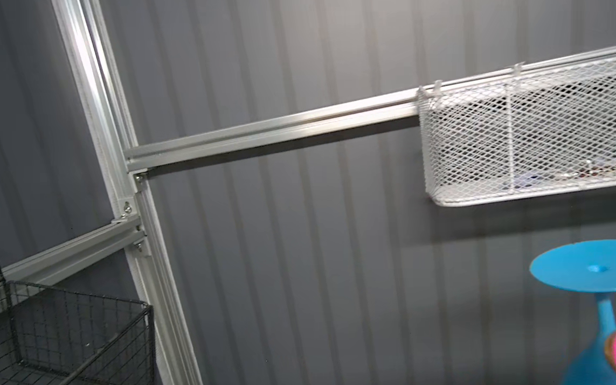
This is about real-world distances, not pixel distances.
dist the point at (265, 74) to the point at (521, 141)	31.8cm
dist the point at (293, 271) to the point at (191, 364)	25.0cm
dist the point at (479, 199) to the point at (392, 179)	15.0cm
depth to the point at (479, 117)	36.0cm
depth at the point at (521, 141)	36.2cm
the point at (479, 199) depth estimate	36.9cm
